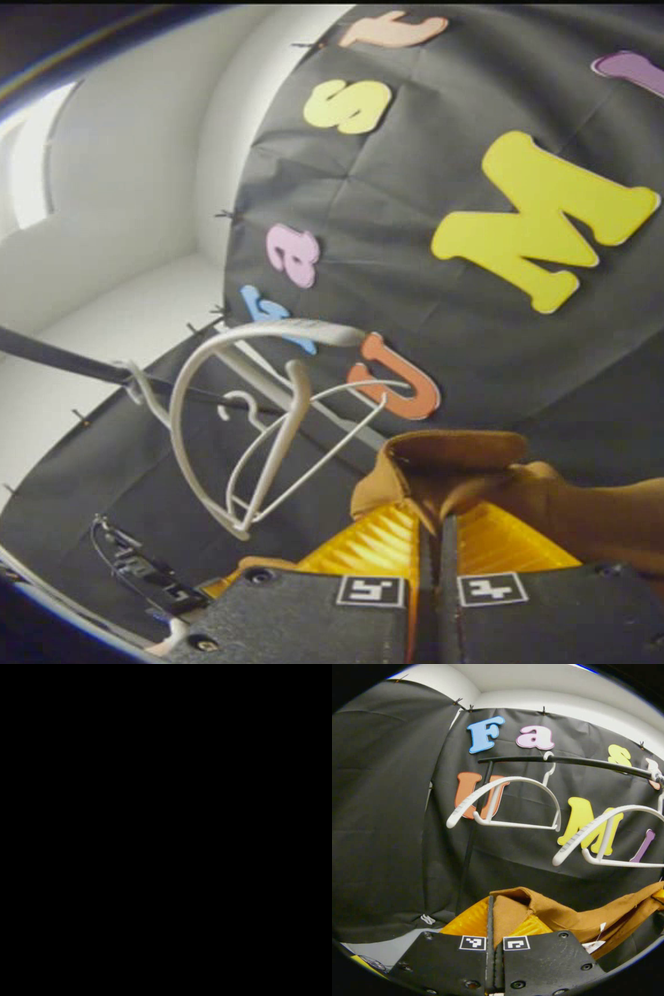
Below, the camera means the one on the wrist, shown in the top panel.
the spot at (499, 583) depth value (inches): 2.0
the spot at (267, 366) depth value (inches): 59.0
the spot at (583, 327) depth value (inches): 20.0
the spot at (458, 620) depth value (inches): 1.7
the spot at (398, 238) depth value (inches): 27.6
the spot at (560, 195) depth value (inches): 16.5
